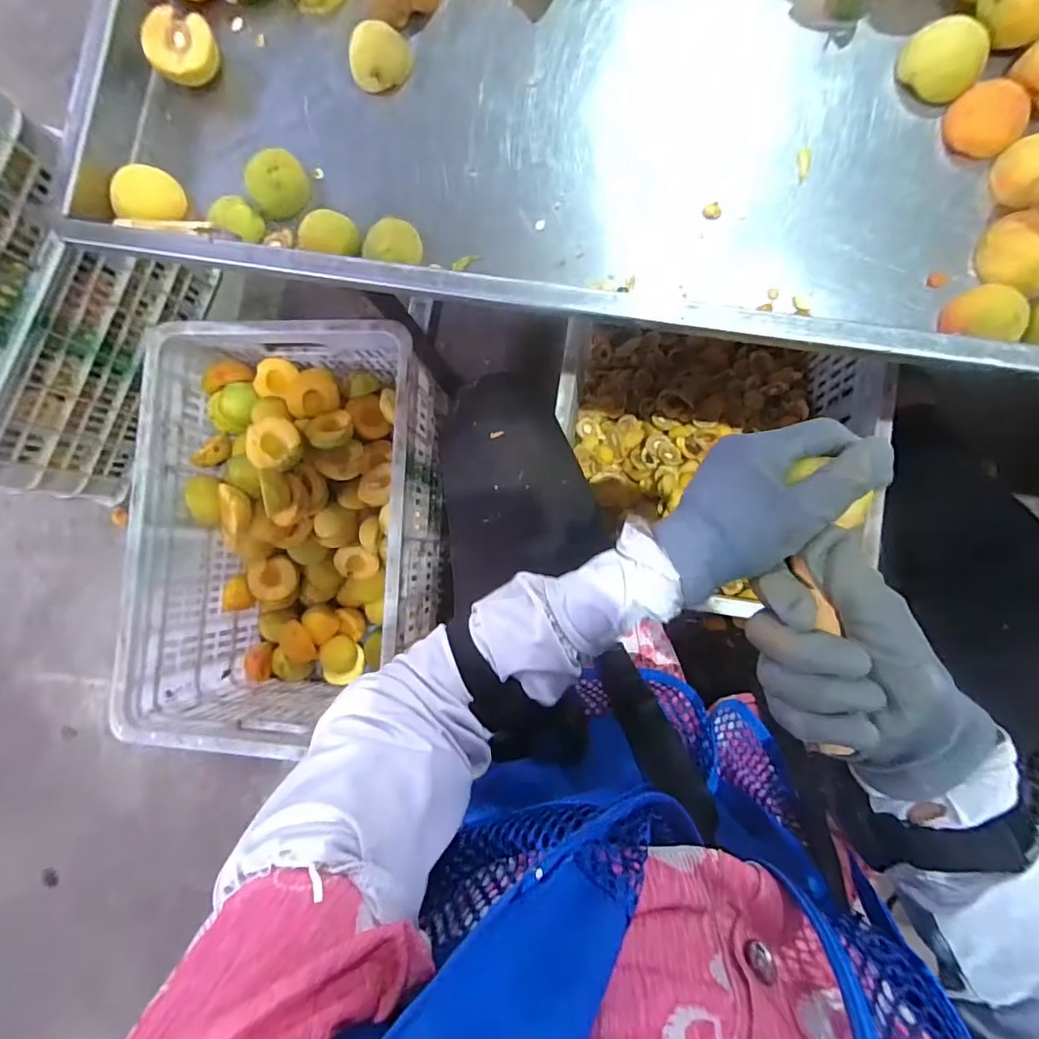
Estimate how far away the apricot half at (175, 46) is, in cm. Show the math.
Edges: (179, 8), (179, 86)
Actual size ≈ 7.7 cm
Size in the image = 86 − 8 = 78 px
Focal length ≈ 510 px
Distance from the camera = focal length × actual size ÷ size in the image = 510 × 7.7 ÷ 78 = 50.3 cm
